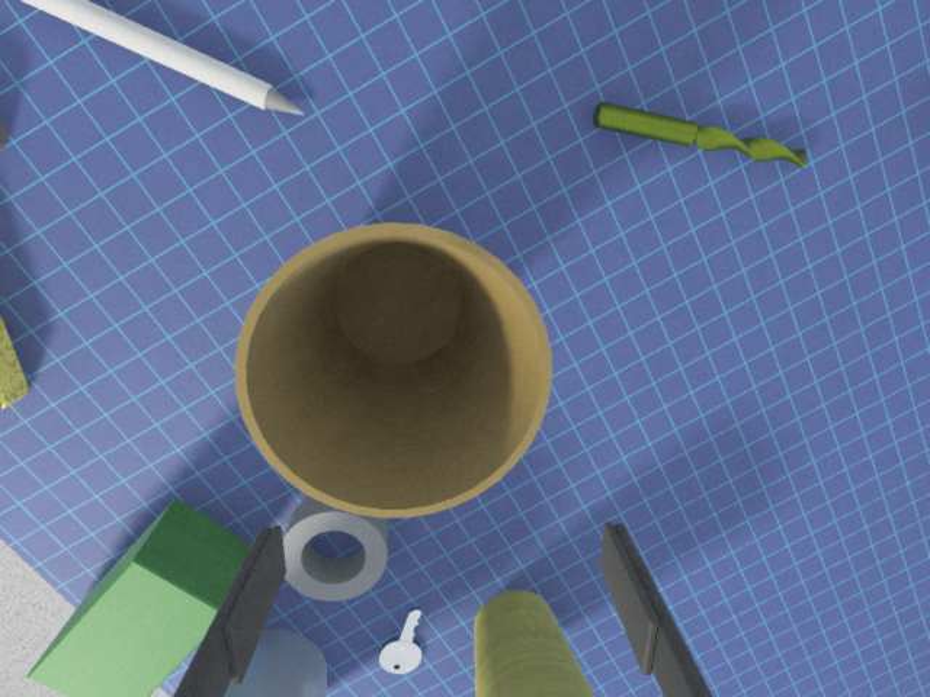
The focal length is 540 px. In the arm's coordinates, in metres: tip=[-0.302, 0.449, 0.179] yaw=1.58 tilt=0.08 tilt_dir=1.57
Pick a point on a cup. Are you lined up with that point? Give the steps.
Cup: pixel (393, 371)
Where the gripper would land: (421, 353)
Offset right in the image ≈ -0.013 m
Offset up in the image ≈ -0.006 m
Image right, in the arm's axes = (cos(yaw), sin(yaw)) = (cos(1.58), sin(1.58)) = (-0.009, 1.000)
Image up, in the arm's axes = (-sin(yaw), cos(yaw)) = (-1.000, -0.009)
Move = offset right × image right + offset up × image up = -0.013 × (-0.009, 1.000) + (-0.006) × (-1.000, -0.009) = (0.006, -0.013) m
Target = tip + move = (-0.302, 0.449) + (0.006, -0.013) = (-0.296, 0.436) m
Distance to move = √(0.006² + (-0.013)²) = 0.014 m
Lined up (within 0.02 m)? 0.014 < 0.02, so yes
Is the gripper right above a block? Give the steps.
Block: pixel (146, 609)
Where the gripper would land: (421, 353)
Offset right in the image ≈ -0.122 m
Offset up in the image ≈ -0.100 m
Image right, in the arm's axes = (cos(yaw), sin(yaw)) = (cos(1.58), sin(1.58)) = (-0.009, 1.000)
Image up, in the arm's axes = (-sin(yaw), cos(yaw)) = (-1.000, -0.009)
Move = offset right × image right + offset up × image up = -0.122 × (-0.009, 1.000) + (-0.100) × (-1.000, -0.009) = (0.101, -0.121) m
Target = tip + move = (-0.302, 0.449) + (0.101, -0.121) = (-0.201, 0.328) m
Distance to move = √(0.101² + (-0.121)²) = 0.158 m
Lined up (within 0.02 m)? 0.158 ≥ 0.02, so no
